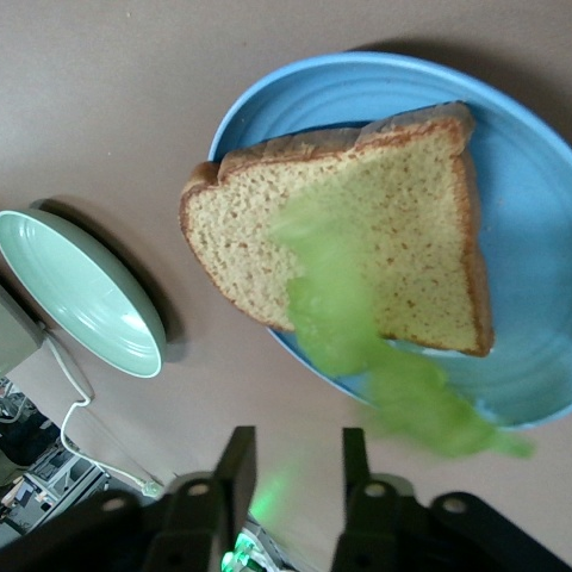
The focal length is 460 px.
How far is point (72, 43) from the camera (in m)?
0.26
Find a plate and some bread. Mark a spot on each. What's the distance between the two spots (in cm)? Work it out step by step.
Plate: at (74, 277), depth: about 45.3 cm
Bread: at (397, 173), depth: about 16.6 cm
Difference across the image: about 27.9 cm
Depth difference = 45.3 - 16.6 = 28.7 cm
Straight-line distance = sqrt(difference across the image^2 + depth difference^2) = sqrt(27.9^2 + 28.7^2) = 40.0 cm
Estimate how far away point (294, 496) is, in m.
0.56
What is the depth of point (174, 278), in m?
0.37
